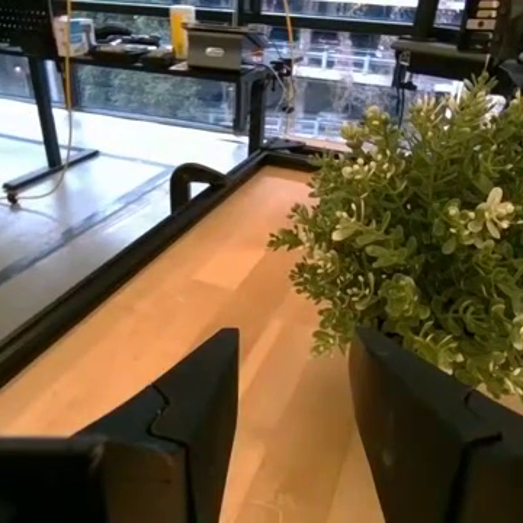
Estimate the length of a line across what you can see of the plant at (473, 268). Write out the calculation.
Real size ≈ 13.7 cm
Endpoints: (425, 98), (508, 392)
Size in pixels = sqrt((508 - 425)^2 + (392 - 98)^2) = 305 px
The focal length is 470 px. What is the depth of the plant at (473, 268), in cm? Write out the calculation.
Depth = focal length * real size / size in pixels = 470 * 13.7 / 305 = 21.1 cm
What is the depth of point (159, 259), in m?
0.471
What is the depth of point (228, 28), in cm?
175.2
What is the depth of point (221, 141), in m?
3.291
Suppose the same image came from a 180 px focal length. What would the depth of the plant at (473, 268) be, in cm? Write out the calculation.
Depth = focal length * real size / size in pixels = 180 * 13.7 / 305 = 8.1 cm
